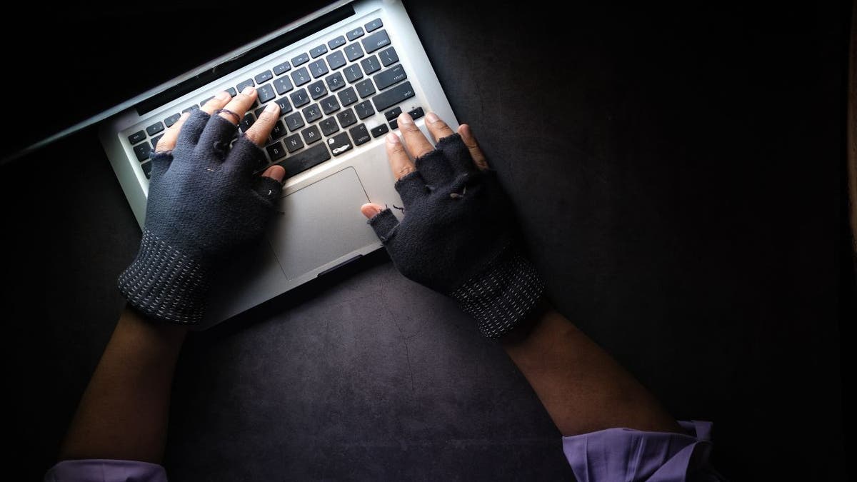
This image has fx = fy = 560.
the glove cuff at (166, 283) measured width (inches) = 3.1
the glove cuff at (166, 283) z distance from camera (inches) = 20.3
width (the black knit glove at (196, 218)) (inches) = 4.0
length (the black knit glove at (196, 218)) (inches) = 7.5
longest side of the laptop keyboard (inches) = 10.4
